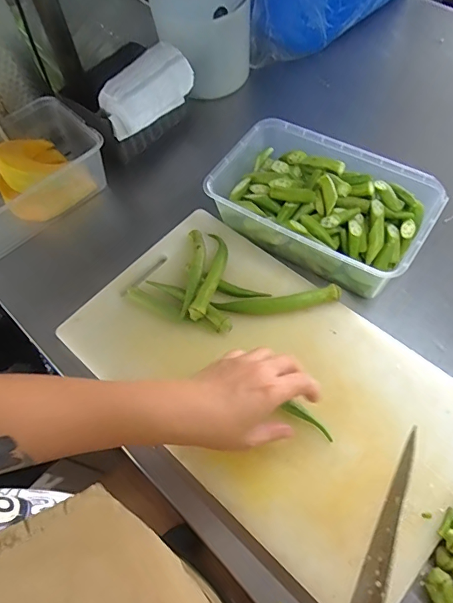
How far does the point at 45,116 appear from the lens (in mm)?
662

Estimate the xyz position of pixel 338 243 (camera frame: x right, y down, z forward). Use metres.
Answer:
(0.133, -0.068, 0.532)

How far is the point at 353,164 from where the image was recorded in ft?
1.838

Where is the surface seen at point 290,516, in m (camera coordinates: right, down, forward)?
(0.059, 0.197, 0.412)

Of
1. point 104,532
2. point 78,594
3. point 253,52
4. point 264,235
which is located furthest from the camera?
point 253,52

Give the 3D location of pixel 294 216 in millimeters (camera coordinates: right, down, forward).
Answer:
(82, -103, 544)

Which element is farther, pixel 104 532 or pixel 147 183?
pixel 147 183

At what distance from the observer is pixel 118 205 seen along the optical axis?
2.262 feet

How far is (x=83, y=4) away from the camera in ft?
2.637

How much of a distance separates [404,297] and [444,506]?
22.7 centimetres

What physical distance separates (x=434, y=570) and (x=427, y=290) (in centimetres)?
29.1

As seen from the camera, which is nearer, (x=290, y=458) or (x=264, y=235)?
(x=290, y=458)

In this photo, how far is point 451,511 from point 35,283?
1.966 ft

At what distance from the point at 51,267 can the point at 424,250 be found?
0.522m

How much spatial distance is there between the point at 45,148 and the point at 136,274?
254 mm

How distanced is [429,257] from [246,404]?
1.076ft

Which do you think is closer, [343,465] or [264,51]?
[343,465]

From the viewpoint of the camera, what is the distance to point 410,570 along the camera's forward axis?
384 millimetres

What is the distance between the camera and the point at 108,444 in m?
0.346

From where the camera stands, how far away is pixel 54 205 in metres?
0.605

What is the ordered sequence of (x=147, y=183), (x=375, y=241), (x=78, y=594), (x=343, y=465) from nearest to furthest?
(x=78, y=594) < (x=343, y=465) < (x=375, y=241) < (x=147, y=183)

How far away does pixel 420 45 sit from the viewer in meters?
0.786

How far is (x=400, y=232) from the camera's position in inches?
20.48
